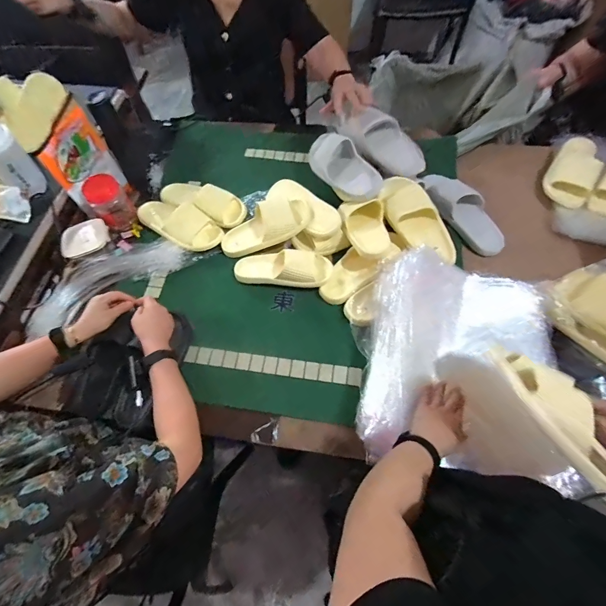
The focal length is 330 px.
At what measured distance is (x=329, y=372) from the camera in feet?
2.33

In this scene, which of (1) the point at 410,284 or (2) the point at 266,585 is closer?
(1) the point at 410,284

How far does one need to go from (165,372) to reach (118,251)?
414 millimetres

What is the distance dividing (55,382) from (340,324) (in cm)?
62.9

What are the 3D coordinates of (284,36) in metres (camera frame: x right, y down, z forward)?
(-0.061, -0.828, 1.071)

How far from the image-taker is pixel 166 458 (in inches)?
19.73

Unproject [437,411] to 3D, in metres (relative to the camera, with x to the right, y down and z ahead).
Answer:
(0.226, 0.185, 0.572)

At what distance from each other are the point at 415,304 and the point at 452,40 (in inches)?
68.90

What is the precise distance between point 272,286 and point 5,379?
21.37 inches

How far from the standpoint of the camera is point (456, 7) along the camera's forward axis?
163.1cm

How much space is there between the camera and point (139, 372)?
640 millimetres

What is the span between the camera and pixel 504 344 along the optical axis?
0.67 metres

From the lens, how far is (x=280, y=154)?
3.234 feet

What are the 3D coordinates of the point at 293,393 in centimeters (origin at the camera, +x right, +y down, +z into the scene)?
(-2.2, 19.5, 71.0)

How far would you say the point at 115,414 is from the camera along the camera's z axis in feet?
2.14

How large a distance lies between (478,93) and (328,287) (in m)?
0.78

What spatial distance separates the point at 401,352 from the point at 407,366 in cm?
2.8

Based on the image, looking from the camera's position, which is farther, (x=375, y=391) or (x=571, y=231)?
(x=571, y=231)

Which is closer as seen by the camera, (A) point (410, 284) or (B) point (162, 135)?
(A) point (410, 284)

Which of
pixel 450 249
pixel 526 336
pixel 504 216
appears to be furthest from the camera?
pixel 504 216

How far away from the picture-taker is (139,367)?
63.9 centimetres

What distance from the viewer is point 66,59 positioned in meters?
1.32

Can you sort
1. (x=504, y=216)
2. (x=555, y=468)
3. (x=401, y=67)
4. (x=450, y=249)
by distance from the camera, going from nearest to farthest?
(x=555, y=468) < (x=450, y=249) < (x=504, y=216) < (x=401, y=67)
